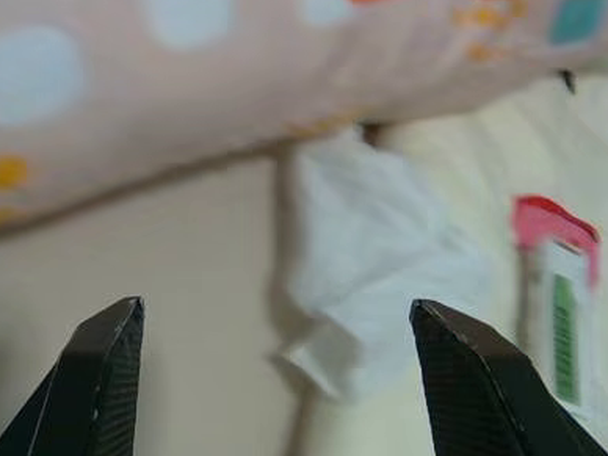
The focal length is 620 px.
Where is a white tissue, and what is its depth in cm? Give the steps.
Pixel: (378, 246)
Opposite edges: (294, 301), (435, 197)
Apparent size = sqrt((435 - 294)^2 + (301 - 197)^2) = 175 px
Physical size: about 9.2 cm
Depth = focal length * physical size / apparent size = 620 * 9.2 / 175 = 32.6 cm
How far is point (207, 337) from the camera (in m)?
0.318
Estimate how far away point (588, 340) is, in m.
0.335
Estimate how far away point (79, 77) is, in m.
0.226
